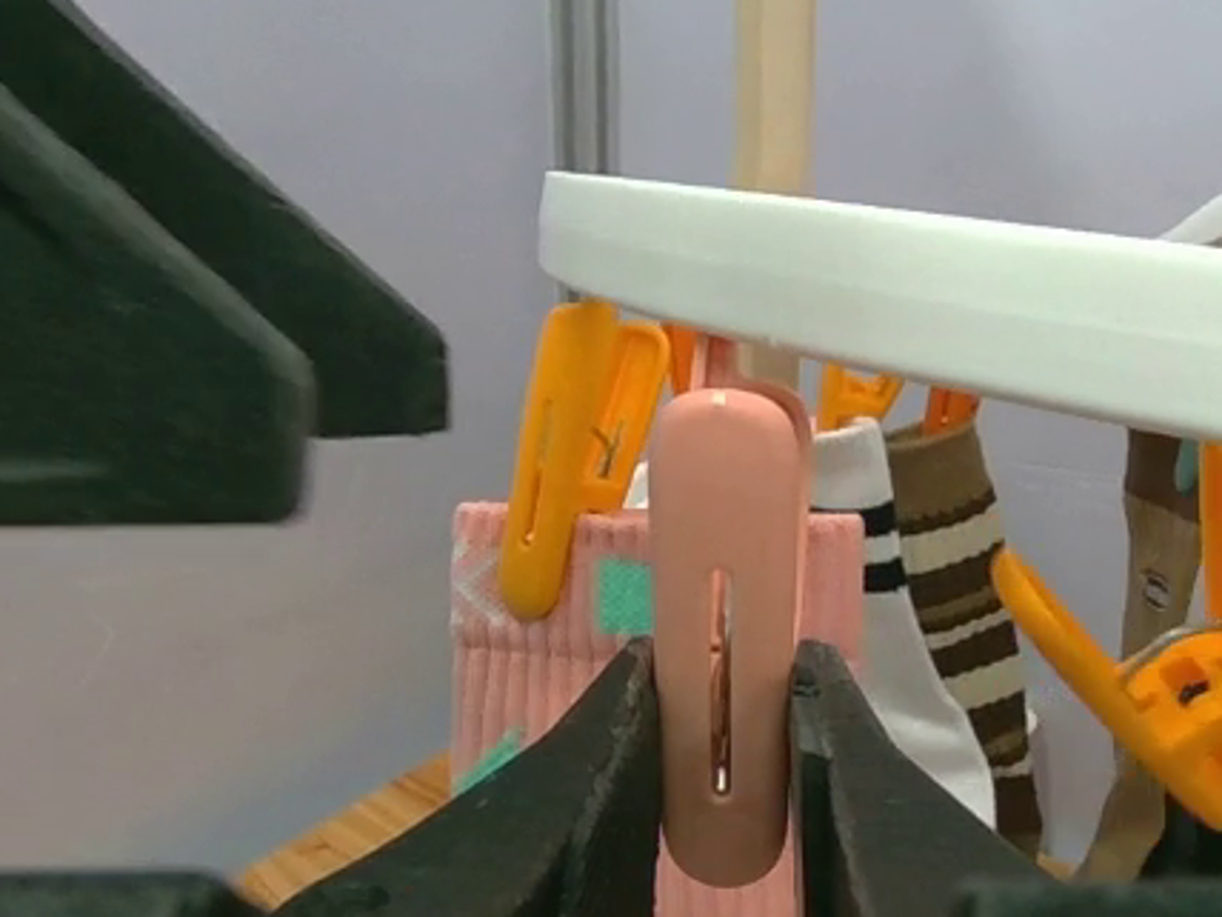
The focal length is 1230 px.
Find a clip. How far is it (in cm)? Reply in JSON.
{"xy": [729, 441], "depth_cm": 12.6}
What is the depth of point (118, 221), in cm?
8.0
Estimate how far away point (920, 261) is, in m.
0.126
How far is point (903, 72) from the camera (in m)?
0.676
